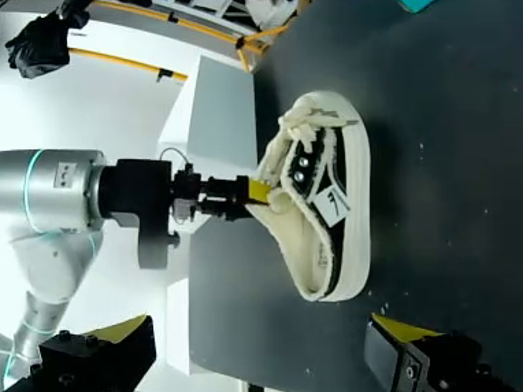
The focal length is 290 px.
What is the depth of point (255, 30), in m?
2.198
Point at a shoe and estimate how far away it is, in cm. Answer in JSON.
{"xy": [316, 161], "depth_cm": 28.2}
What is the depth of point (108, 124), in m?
1.597
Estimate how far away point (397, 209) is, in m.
0.265
